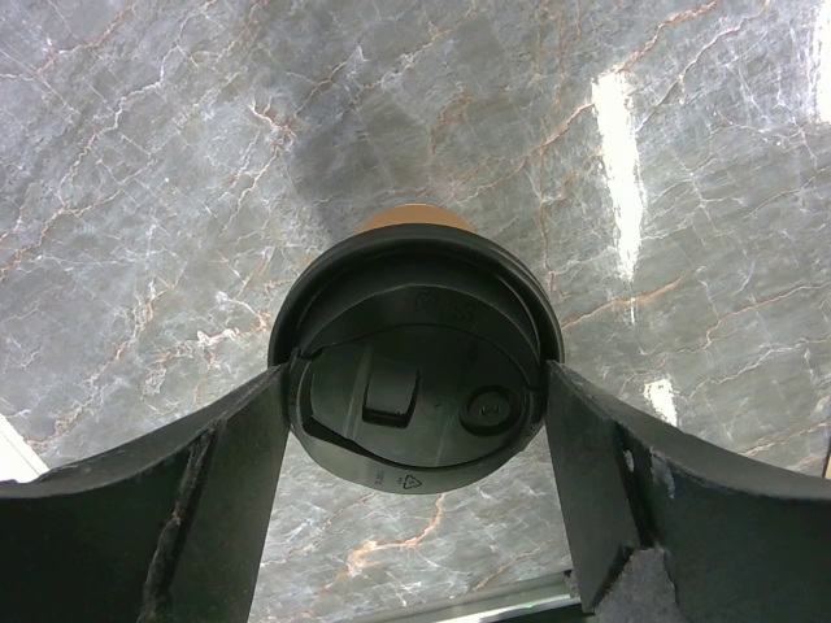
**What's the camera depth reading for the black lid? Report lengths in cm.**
13.0 cm

